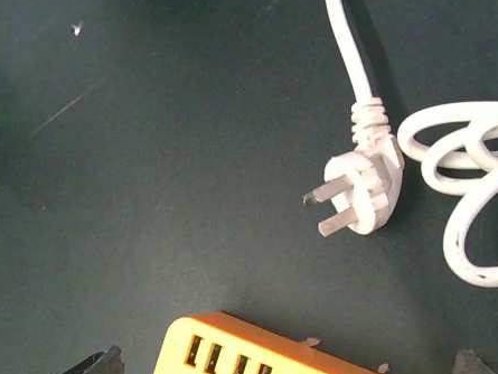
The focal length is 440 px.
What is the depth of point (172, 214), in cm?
23.1
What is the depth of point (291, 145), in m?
0.216
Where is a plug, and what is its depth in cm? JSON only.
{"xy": [364, 178], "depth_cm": 17.0}
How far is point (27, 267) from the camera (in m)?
0.256
